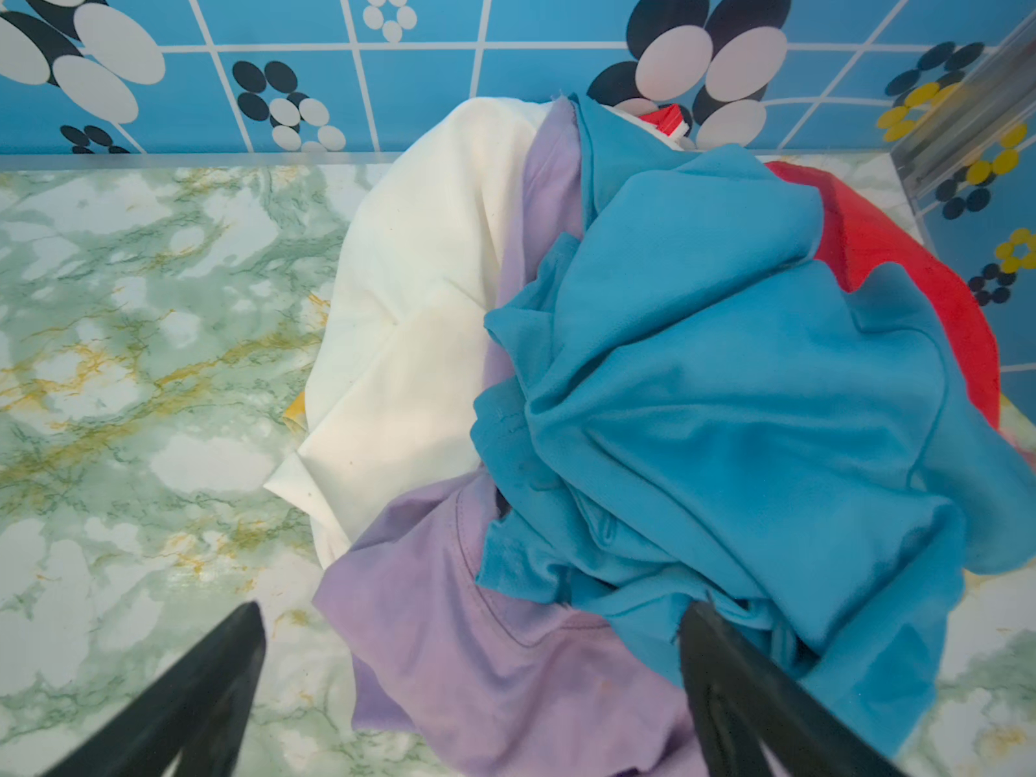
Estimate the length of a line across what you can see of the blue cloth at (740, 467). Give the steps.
Real span ≈ 17.6 cm
Endpoints: (643, 660), (835, 281)
Apparent span = √((835 - 643)² + (660 - 281)²) = 425 px
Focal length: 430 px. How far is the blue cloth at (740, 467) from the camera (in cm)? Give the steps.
Depth = focal length × real span / apparent span = 430 × 17.6 / 425 = 17.8 cm
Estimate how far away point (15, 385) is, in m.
0.321
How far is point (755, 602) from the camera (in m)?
0.149
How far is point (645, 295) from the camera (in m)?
0.172
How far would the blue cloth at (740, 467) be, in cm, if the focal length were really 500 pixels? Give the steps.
Depth = focal length × real span / apparent span = 500 × 17.6 / 425 = 20.7 cm
